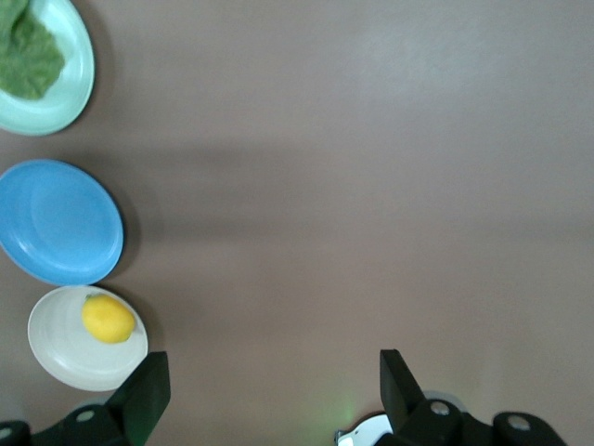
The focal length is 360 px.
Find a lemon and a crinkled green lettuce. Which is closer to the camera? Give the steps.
Lemon: pixel (108, 320), depth ≈ 53.3 cm
Crinkled green lettuce: pixel (32, 60), depth ≈ 45.3 cm
Depths: 45.3 < 53.3
Closer: crinkled green lettuce
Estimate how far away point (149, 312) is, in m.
0.586
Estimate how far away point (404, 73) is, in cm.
44.9
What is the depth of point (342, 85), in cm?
45.8
